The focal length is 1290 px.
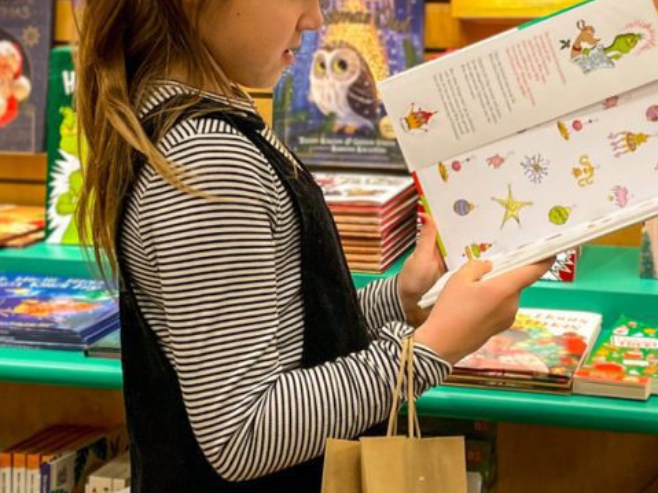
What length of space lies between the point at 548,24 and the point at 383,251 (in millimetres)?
823

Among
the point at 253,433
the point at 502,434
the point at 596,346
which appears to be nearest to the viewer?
the point at 253,433

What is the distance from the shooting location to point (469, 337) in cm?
146

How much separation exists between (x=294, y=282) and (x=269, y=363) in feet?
0.38

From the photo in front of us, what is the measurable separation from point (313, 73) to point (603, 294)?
77 centimetres

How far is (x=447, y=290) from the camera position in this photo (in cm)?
149

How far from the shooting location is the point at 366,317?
1.77 meters

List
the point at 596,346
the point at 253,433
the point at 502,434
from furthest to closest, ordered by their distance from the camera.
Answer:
the point at 502,434
the point at 596,346
the point at 253,433

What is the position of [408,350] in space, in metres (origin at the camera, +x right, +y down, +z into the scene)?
(0.09, 0.11, 1.42)

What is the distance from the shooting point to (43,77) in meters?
2.85

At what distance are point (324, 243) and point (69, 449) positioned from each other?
130 centimetres

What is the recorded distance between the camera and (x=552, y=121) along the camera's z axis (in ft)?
5.38

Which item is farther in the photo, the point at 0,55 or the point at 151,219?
the point at 0,55

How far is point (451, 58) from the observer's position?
163cm

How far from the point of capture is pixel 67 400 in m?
2.91

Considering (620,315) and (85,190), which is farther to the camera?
(620,315)

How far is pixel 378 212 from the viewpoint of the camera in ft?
7.64

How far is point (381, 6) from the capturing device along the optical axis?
2.59 m

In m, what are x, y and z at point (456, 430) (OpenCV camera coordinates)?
(0.24, 0.35, 2.50)

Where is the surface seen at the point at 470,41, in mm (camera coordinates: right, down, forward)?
(291, -420, 2623)

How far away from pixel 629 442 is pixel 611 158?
1052 mm

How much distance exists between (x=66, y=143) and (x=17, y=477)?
69cm

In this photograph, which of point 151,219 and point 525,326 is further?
point 525,326
